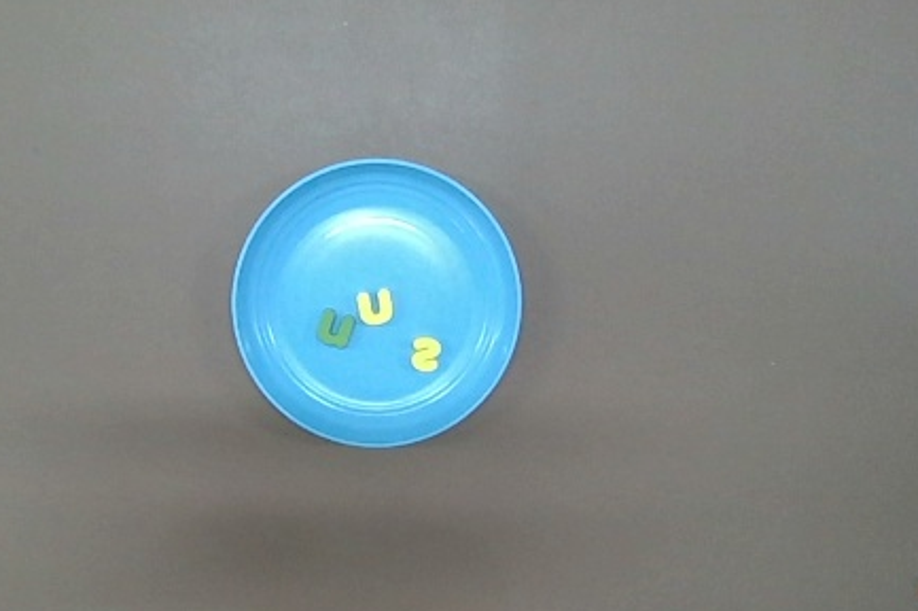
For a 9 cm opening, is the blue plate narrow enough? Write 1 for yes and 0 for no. 0
